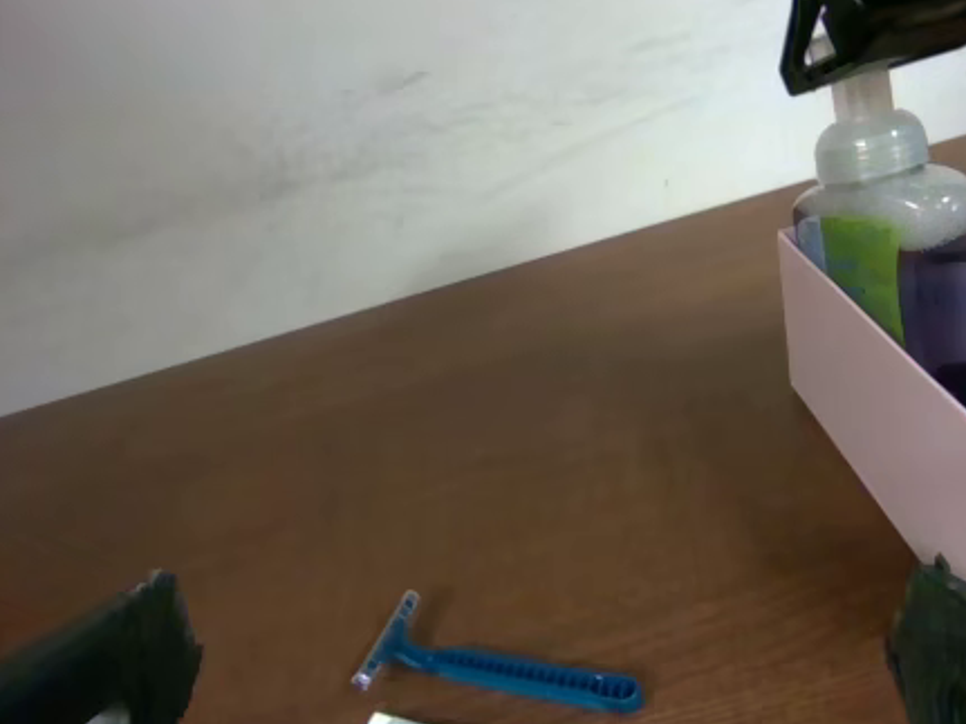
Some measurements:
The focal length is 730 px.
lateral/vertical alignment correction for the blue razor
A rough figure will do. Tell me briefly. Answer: 2 centimetres to the left and 17 centimetres down should do it.
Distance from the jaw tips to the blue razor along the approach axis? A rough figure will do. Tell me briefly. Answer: About 13 centimetres along the axis.
